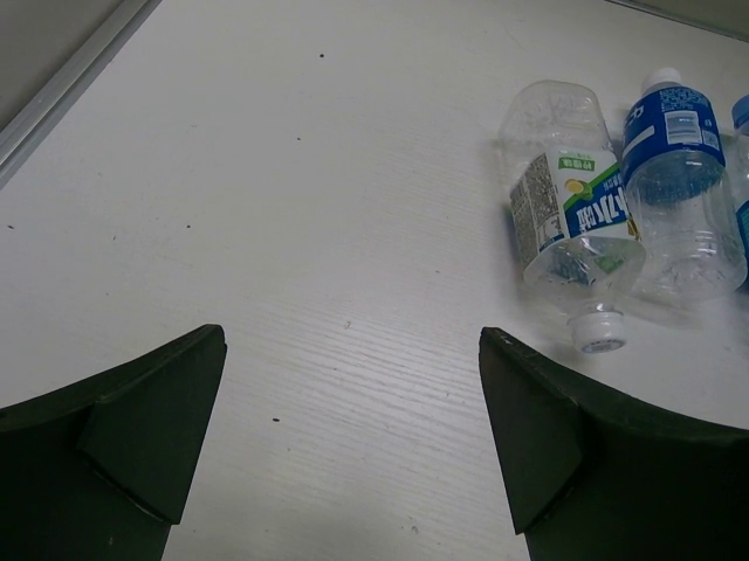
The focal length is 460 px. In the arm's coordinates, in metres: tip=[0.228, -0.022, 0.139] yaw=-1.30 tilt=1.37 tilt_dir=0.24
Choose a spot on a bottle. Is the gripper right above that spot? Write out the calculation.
Bottle: at (581, 251)
Spot straight below the gripper: (323, 419)
Error right in the picture ≈ 0.146 m
Error up in the picture ≈ 0.091 m
Picture right, in the arm's axes = (cos(yaw), sin(yaw)) = (cos(-1.30), sin(-1.30)) = (0.267, -0.964)
Picture up, in the arm's axes = (-sin(yaw), cos(yaw)) = (0.964, 0.267)
Move = error right * picture right + error up * picture up = 0.146 * (0.267, -0.964) + 0.091 * (0.964, 0.267) = (0.127, -0.116) m
Target = tip + move = (0.228, -0.022) + (0.127, -0.116) = (0.355, -0.138) m
Distance to move = sqrt(0.127^2 + (-0.116)^2) = 0.172 m
Lined up (within 0.02 m)? 0.172 >= 0.02, so no
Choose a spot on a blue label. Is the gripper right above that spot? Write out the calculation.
Blue label: at (672, 119)
Spot straight below the gripper: (323, 419)
Error right in the picture ≈ 0.242 m
Error up in the picture ≈ 0.210 m
Picture right, in the arm's axes = (cos(yaw), sin(yaw)) = (cos(-1.30), sin(-1.30)) = (0.267, -0.964)
Picture up, in the arm's axes = (-sin(yaw), cos(yaw)) = (0.964, 0.267)
Move = error right * picture right + error up * picture up = 0.242 * (0.267, -0.964) + 0.210 * (0.964, 0.267) = (0.267, -0.177) m
Target = tip + move = (0.228, -0.022) + (0.267, -0.177) = (0.495, -0.199) m
Distance to move = sqrt(0.267^2 + (-0.177)^2) = 0.320 m
Lined up (within 0.02 m)? 0.320 >= 0.02, so no
